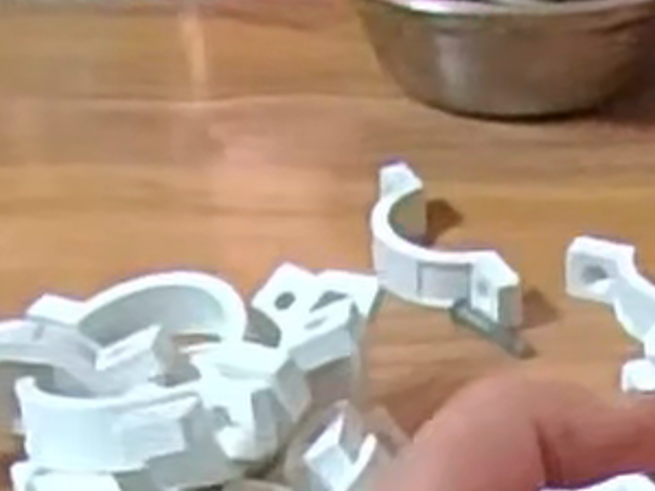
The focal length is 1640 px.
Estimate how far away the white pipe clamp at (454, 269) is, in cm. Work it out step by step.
Edge pixels: (378, 185), (522, 325)
True size ~ 6.4 cm
Size in pixels = sqrt((522 - 378)**2 + (325 - 185)**2) = 201 px
Depth = focal length * true size / size in pixels = 1640 * 6.4 / 201 = 52.2 cm
